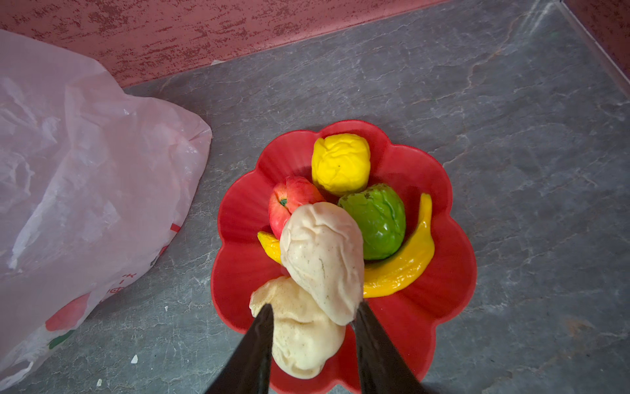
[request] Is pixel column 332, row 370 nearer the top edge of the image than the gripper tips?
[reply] no
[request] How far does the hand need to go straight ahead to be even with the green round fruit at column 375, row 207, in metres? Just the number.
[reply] 0.110
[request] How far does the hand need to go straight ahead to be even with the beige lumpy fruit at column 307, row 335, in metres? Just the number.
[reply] 0.041
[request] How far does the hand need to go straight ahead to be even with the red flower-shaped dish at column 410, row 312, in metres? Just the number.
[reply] 0.066
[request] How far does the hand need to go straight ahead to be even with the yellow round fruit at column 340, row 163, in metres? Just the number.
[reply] 0.147
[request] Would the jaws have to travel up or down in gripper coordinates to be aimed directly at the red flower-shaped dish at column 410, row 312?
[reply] down
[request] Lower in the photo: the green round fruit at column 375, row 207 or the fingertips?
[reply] the fingertips
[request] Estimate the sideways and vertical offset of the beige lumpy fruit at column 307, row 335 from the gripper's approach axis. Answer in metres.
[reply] 0.001 left; 0.078 down
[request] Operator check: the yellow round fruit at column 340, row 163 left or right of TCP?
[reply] right
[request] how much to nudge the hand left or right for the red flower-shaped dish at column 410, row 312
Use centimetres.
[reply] 8.9 right
